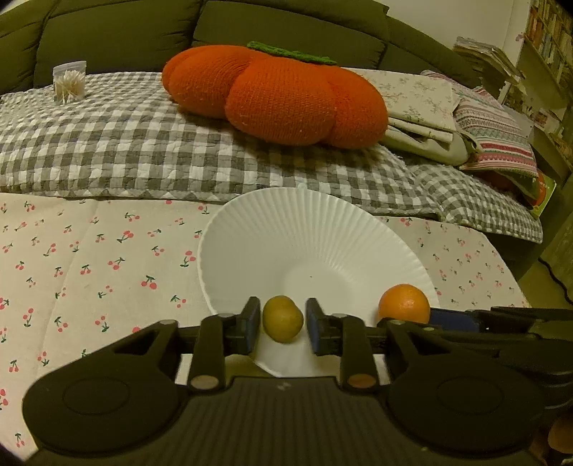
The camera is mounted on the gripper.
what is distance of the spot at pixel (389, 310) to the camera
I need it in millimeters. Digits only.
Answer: 181
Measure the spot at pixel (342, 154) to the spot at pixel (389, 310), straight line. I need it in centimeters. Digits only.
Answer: 25.8
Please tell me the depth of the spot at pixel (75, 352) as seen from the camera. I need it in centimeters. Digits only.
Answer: 14.1
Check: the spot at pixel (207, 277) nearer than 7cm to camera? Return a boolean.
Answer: False
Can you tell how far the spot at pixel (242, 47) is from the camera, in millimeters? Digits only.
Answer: 317
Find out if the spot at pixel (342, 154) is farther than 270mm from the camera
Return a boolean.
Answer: True
